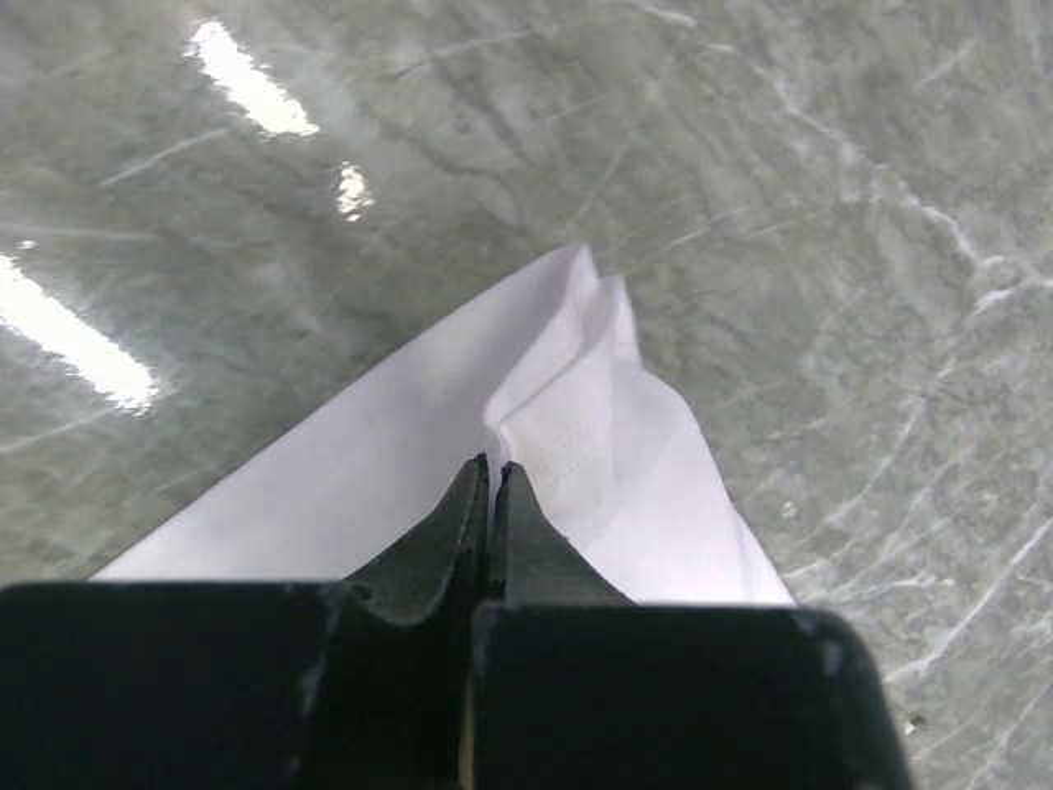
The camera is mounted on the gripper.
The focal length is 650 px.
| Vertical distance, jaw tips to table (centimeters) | 4.7 |
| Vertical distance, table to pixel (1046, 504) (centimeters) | 0.0 |
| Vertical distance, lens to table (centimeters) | 17.7 |
